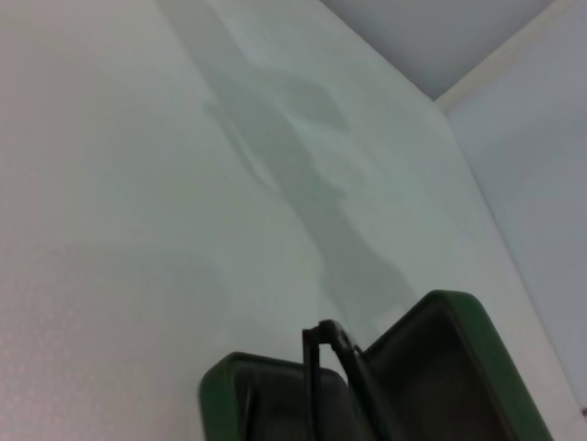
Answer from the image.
- camera-to-surface at (213, 83) distance: 0.325 metres
- camera-to-surface at (120, 228) distance: 0.218 metres
- camera-to-surface at (524, 123) distance: 0.594 metres
